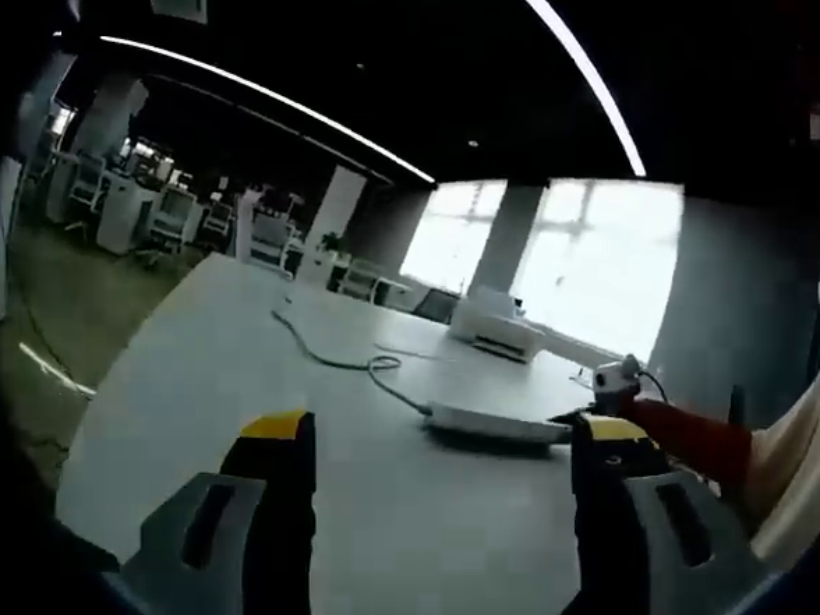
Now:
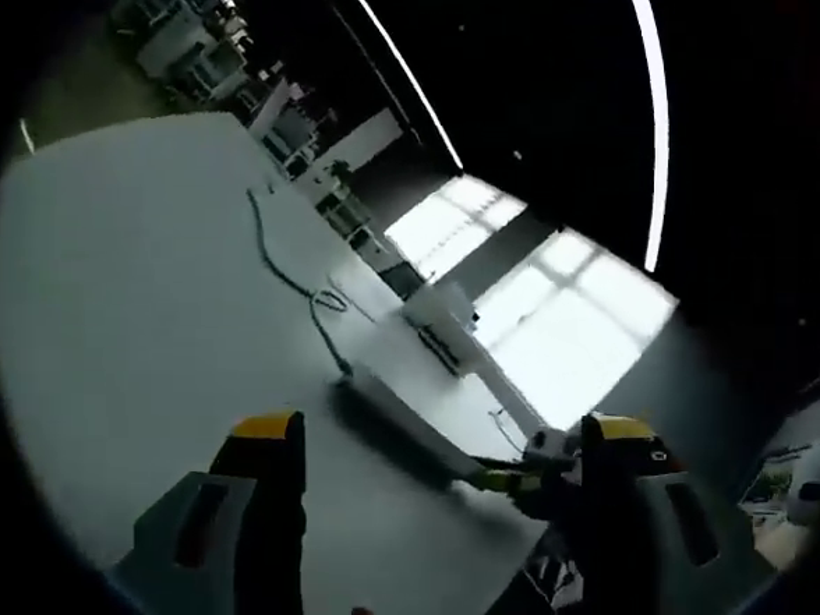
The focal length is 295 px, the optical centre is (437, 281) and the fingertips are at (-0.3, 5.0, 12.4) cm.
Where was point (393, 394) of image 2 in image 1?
[473, 413]
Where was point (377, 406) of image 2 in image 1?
[464, 427]
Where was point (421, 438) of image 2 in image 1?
[511, 432]
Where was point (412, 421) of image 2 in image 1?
[497, 424]
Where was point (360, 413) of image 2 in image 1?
[455, 437]
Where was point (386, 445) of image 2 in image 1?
[489, 448]
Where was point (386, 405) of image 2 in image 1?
[472, 422]
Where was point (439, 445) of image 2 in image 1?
[527, 430]
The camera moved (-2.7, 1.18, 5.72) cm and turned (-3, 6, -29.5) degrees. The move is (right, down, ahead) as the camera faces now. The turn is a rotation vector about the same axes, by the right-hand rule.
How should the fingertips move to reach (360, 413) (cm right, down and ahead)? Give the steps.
Same point in image 1: (455, 437)
Lens distortion: too large to triangulate
Depth by eye ≈ 28.3 cm
Right of the camera ≈ -8.2 cm
Down from the camera ≈ 14.0 cm
From the fingertips = (right, down, depth) − fingertips = (-8.2, 14.0, 28.3) − (-0.3, 5.0, 12.4) = (-7.9, 9.0, 15.9) cm
Would the fingertips close on that exact spot? no
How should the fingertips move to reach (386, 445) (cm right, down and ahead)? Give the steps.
Same point in image 1: (489, 448)
Lens distortion: too large to triangulate
Depth by eye ≈ 27.5 cm
Right of the camera ≈ -5.4 cm
Down from the camera ≈ 17.4 cm
From the fingertips = (right, down, depth) − fingertips = (-5.4, 17.4, 27.5) − (-0.3, 5.0, 12.4) = (-5.1, 12.4, 15.1) cm
Would the fingertips close on that exact spot? no
